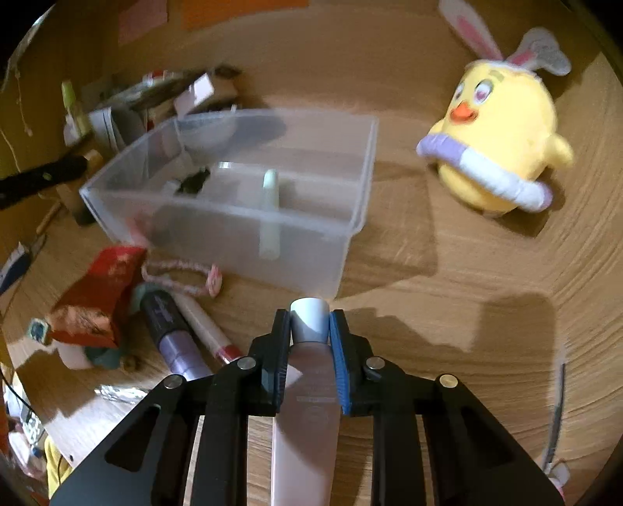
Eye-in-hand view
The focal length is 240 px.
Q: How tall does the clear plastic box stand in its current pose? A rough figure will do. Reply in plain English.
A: I'd say 7 cm.
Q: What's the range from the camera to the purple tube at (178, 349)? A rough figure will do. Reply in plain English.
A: That's 11 cm.
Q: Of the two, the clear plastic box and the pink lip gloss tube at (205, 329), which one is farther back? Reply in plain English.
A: The more distant is the clear plastic box.
